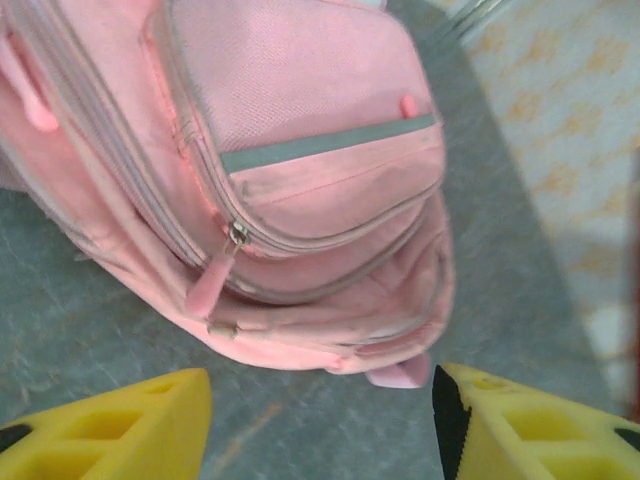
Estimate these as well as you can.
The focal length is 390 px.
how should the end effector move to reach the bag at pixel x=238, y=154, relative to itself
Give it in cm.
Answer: left: 3.8; up: 2.9; forward: 10.9
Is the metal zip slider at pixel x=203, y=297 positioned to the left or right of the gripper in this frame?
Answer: left
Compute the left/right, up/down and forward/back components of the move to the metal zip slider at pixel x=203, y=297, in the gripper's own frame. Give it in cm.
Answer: left: 5.0; down: 2.4; forward: 7.2
